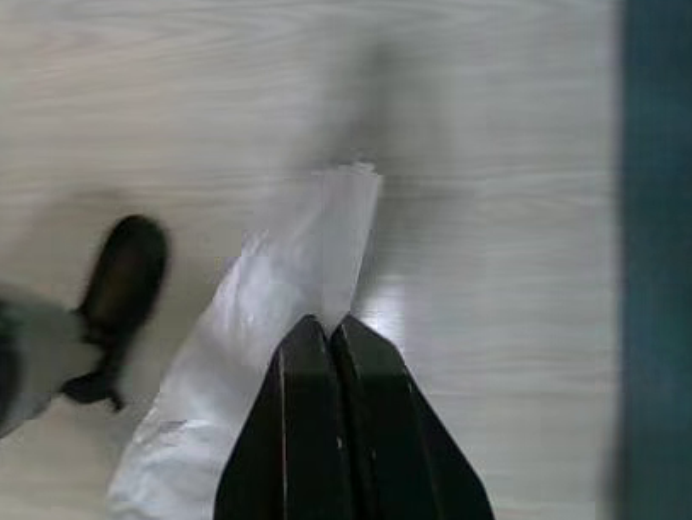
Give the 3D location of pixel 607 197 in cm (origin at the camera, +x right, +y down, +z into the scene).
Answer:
(21.6, -5.2, 60.0)

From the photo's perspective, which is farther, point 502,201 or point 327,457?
point 502,201

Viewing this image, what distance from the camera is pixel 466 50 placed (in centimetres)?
60.2

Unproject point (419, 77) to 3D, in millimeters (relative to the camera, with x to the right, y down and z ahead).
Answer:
(62, -158, 604)

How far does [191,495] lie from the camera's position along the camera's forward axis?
130 mm

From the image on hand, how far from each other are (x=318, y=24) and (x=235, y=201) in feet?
0.57

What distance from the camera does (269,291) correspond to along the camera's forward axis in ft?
0.39

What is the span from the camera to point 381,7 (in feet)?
1.98

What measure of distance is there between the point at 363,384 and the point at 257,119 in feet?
1.81

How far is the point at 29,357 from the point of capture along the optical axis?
1.129 ft

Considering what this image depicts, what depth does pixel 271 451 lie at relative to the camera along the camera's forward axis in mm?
75

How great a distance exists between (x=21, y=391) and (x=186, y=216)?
306 mm

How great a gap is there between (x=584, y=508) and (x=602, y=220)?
0.24 meters

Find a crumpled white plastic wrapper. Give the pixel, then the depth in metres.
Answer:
(269,310), 0.118 metres

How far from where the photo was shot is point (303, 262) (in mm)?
115

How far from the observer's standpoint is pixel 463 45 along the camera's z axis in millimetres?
602

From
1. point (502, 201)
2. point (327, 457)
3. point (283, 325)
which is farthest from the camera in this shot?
point (502, 201)

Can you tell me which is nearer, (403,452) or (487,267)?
(403,452)
